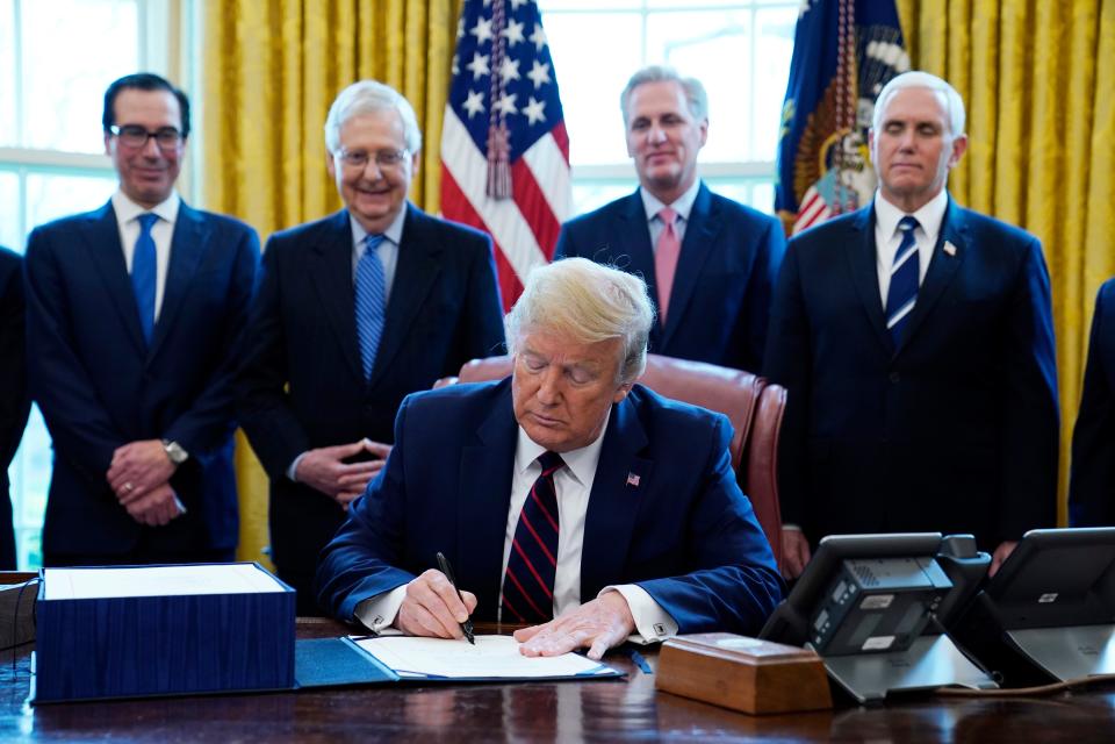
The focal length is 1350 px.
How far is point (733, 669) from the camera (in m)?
1.876
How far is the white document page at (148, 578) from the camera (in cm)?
199.1
